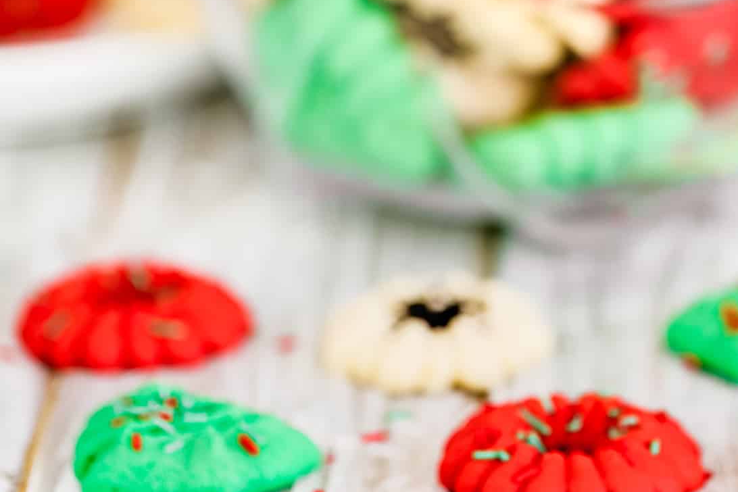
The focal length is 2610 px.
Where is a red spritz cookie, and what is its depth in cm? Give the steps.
Position in the image: (571, 462)
Opposite edges: (440, 462), (701, 465)
Size in the image = sqrt((701 - 440)**2 + (465 - 462)**2) = 261 px
Actual size ~ 4.3 cm
Depth = focal length * actual size / size in the image = 2610 * 4.3 / 261 = 43.0 cm
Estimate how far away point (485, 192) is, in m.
0.52
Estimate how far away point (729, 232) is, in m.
0.54
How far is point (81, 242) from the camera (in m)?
0.55
